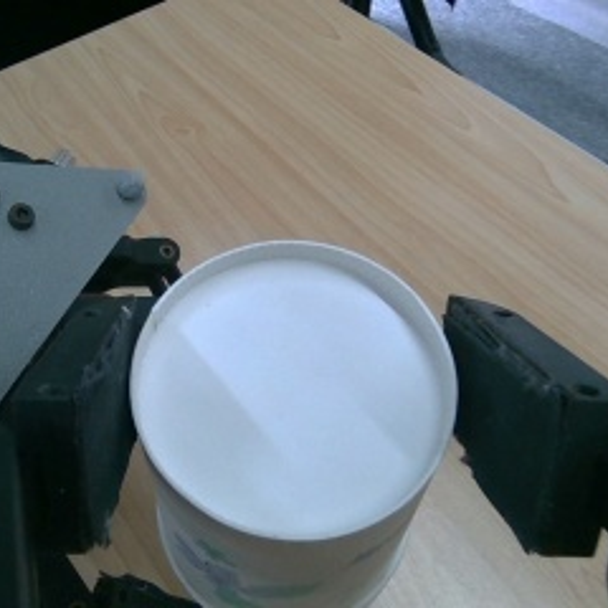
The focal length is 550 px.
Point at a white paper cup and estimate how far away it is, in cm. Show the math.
Position in the image: (292, 371)
Opposite edges: (138, 424), (452, 424)
Apparent size = 452 - 138 = 314 px
Real size ≈ 4.7 cm
Distance = focal length × real size / apparent size = 550 × 4.7 / 314 = 8.2 cm
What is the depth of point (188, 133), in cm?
40.8
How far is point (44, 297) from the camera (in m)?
0.110
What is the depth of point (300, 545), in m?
0.075
